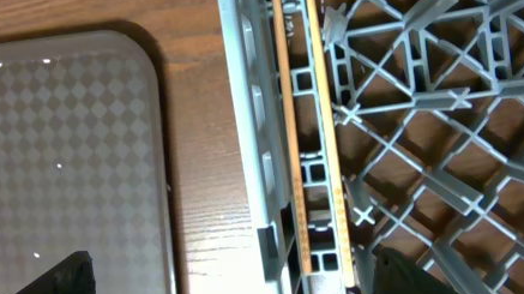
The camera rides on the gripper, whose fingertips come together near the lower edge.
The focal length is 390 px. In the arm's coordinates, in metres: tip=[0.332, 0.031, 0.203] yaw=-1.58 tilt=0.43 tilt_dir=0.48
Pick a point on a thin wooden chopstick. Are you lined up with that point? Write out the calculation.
Thin wooden chopstick: pixel (303, 239)
Going straight down, the gripper lands at: (294, 174)
Offset right in the image ≈ 0.007 m
Offset up in the image ≈ -0.047 m
Image right, in the arm's axes = (cos(yaw), sin(yaw)) = (cos(-1.58), sin(-1.58)) = (-0.009, -1.000)
Image up, in the arm's axes = (-sin(yaw), cos(yaw)) = (1.000, -0.009)
Move = offset right * image right + offset up * image up = 0.007 * (-0.009, -1.000) + (-0.047) * (1.000, -0.009) = (-0.047, -0.007) m
Target = tip + move = (0.332, 0.031) + (-0.047, -0.007) = (0.285, 0.024) m
Length of the move = sqrt((-0.047)^2 + (-0.007)^2) = 0.048 m
Lined up (within 0.02 m)? 0.048 >= 0.02, so no
